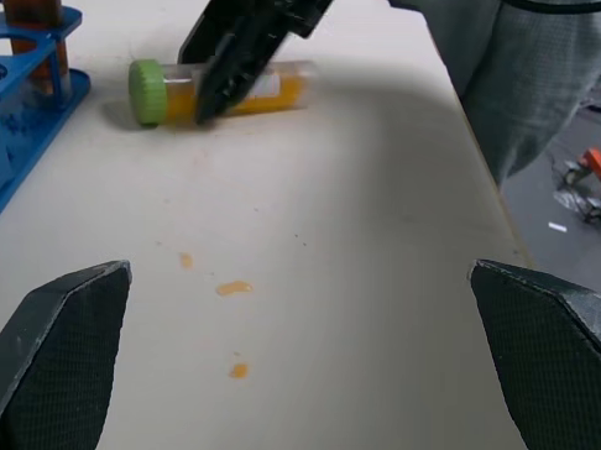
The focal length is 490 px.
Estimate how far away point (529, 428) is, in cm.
8.0
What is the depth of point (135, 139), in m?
0.264
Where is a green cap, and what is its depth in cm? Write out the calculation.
Position in the image: (146, 73)
Edges: (144, 59), (151, 124)
Size in the image = sqrt((151 - 144)^2 + (124 - 59)^2) = 65 px
Physical size: about 3.4 cm
Distance from the camera = focal length * physical size / size in the image = 490 * 3.4 / 65 = 25.6 cm
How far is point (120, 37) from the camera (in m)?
0.365
